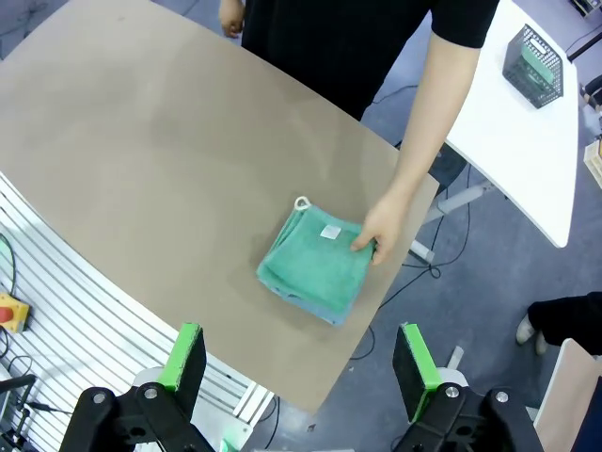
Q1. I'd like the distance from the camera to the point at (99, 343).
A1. 26 inches.

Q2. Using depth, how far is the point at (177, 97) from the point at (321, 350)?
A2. 24 inches.

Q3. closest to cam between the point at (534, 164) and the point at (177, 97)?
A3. The point at (177, 97).

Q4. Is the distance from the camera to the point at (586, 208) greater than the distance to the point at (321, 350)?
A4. Yes.

